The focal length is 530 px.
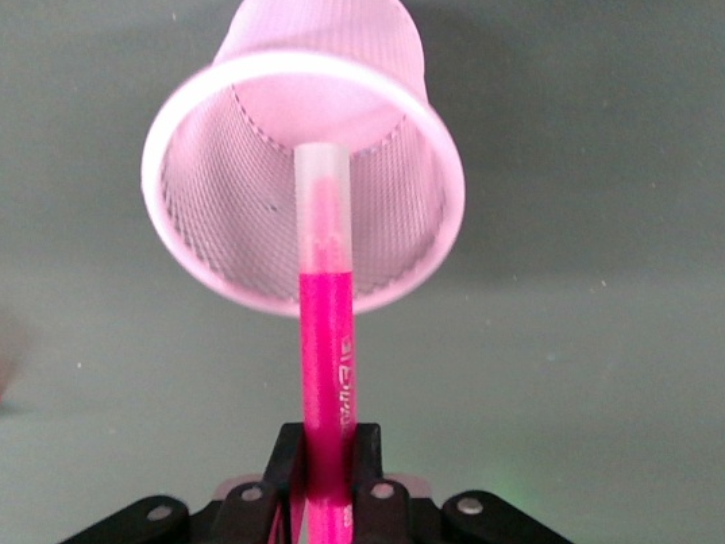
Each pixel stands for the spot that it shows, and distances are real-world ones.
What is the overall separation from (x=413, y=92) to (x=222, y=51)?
6.1cm

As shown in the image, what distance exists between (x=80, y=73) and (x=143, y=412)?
26.8 centimetres

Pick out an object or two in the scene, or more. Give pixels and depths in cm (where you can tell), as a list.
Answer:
- pink marker (327, 352): 14.2 cm
- pink mesh cup (219, 219)

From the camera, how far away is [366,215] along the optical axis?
8.15 inches

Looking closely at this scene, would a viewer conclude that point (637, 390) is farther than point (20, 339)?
Yes

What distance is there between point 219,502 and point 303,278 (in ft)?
0.196

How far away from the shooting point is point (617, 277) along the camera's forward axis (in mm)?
300

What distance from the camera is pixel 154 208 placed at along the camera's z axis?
14.9 cm

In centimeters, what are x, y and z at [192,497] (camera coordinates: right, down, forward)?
(-16.7, 22.1, 50.8)

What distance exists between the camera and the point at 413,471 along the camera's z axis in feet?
1.530

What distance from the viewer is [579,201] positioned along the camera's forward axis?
0.866ft

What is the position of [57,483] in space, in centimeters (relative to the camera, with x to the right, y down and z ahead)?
(-28.9, 20.1, 48.9)

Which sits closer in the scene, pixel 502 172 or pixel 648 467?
pixel 502 172

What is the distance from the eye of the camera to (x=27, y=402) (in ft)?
1.291

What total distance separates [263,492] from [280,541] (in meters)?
0.013

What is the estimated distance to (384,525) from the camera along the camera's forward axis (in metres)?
0.103

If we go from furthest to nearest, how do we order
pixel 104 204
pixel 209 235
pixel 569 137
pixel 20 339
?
pixel 20 339 > pixel 104 204 > pixel 569 137 > pixel 209 235

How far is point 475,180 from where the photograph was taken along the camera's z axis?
0.256 m
